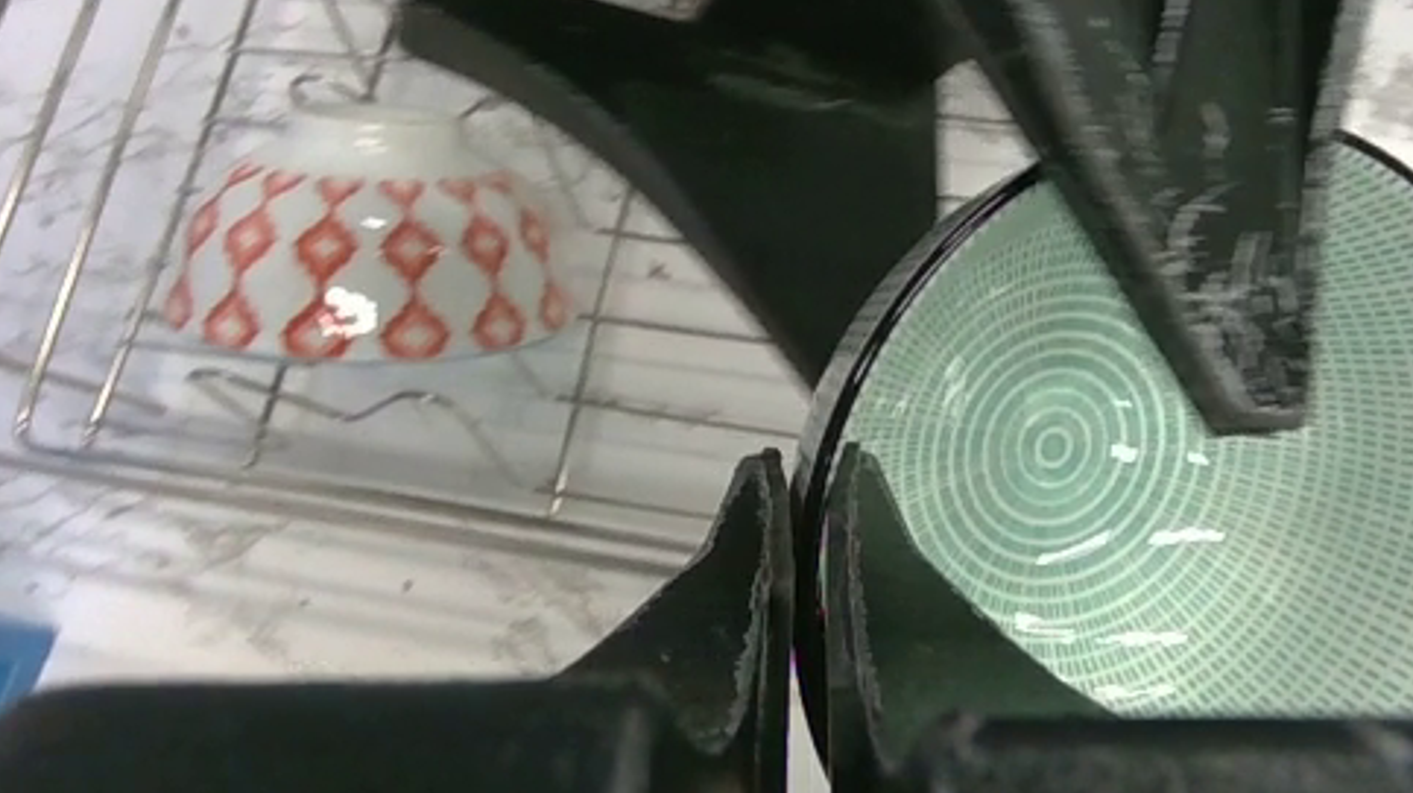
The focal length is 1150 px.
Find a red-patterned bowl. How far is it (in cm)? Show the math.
Location: (367, 238)
Endpoints: (185, 232), (560, 232)
Size in the image = 560 − 185 = 375 px
True size ≈ 9.8 cm
Distance = focal length × true size ÷ size in the image = 1150 × 9.8 ÷ 375 = 30.1 cm
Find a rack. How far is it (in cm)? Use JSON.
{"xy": [589, 443], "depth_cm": 39.8}
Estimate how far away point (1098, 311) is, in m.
0.161
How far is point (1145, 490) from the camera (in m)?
0.168
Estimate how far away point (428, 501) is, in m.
0.398
